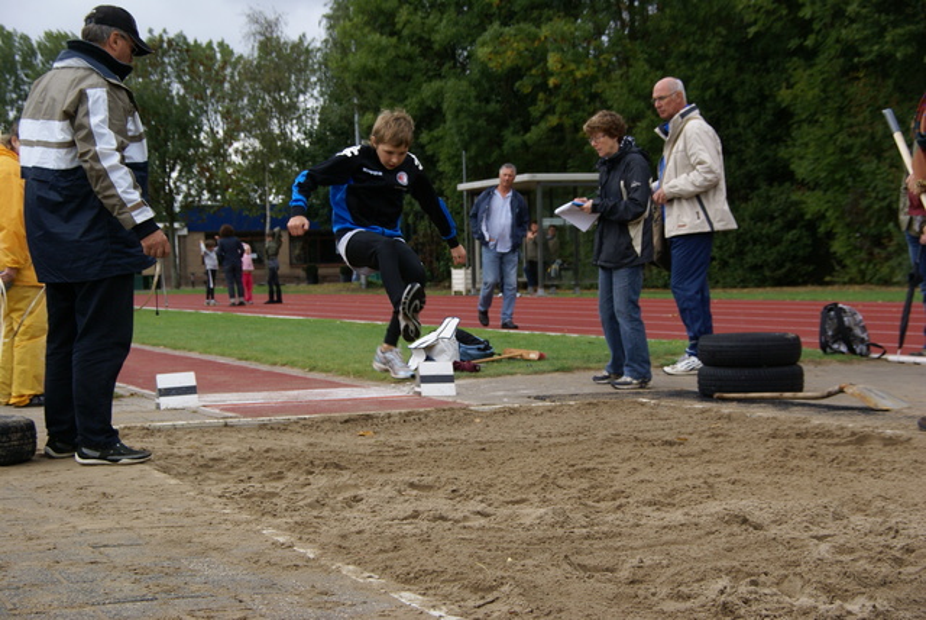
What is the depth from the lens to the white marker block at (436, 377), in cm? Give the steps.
Opposite edges: (415, 381), (455, 380)
Actual size across the line of sight: about 28.5 cm
Size in pixels = sqrt((455 - 415)^2 + (381 - 380)^2) = 40 px
Focal length: about 1050 px
Depth = focal length * actual size / size in pixels = 1050 * 28.5 / 40 = 748.1 cm
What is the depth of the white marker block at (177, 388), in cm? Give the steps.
Opposite edges: (156, 390), (197, 390)
Actual size across the line of sight: about 28.0 cm
Size in pixels = 197 - 156 = 41 px
Depth = focal length * actual size / size in pixels = 1050 * 28.0 / 41 = 717.1 cm
